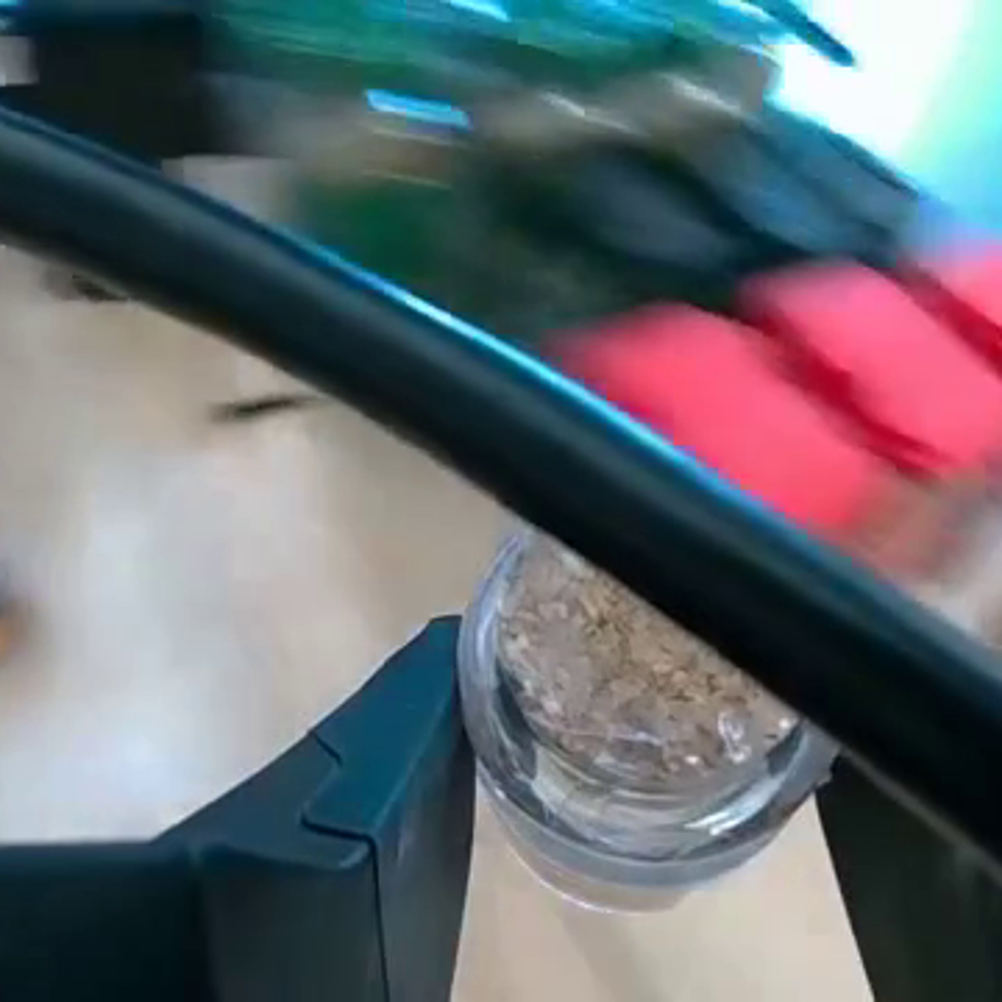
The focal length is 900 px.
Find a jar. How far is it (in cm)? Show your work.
Location: (655, 766)
Edges: (464, 641), (747, 857)
Size in pixels = √((747 − 464)² + (857 − 641)²) = 356 px
Real size ≈ 3.6 cm
Distance = focal length × real size / size in pixels = 900 × 3.6 / 356 = 9.1 cm
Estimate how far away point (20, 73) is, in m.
0.406
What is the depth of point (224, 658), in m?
0.382
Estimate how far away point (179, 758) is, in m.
0.353
